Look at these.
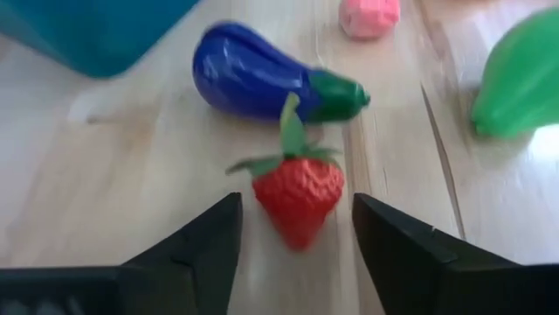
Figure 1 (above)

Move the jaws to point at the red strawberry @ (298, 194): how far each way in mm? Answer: Move the gripper 4 millimeters left and 10 millimeters up.
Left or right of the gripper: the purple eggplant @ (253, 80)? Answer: Looks like left.
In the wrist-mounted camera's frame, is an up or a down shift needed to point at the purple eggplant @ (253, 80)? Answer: Up from the camera's view.
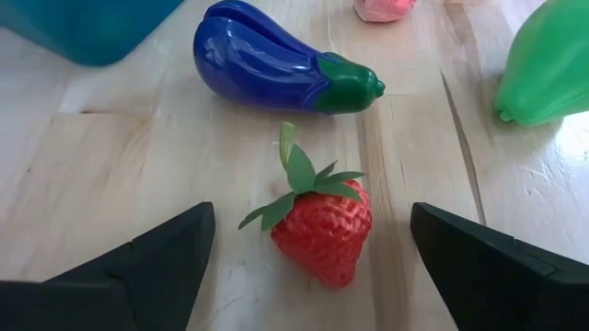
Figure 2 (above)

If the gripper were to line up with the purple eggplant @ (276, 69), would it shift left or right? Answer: left
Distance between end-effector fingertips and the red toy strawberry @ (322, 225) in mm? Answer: 25 millimeters from the fingertips.
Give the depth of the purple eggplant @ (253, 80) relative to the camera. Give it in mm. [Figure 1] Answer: Approximately 112 millimeters.
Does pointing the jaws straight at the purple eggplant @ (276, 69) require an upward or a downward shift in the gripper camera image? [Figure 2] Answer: Move up in the image.
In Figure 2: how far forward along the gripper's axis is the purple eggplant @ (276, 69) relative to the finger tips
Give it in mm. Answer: 19 millimeters forward.
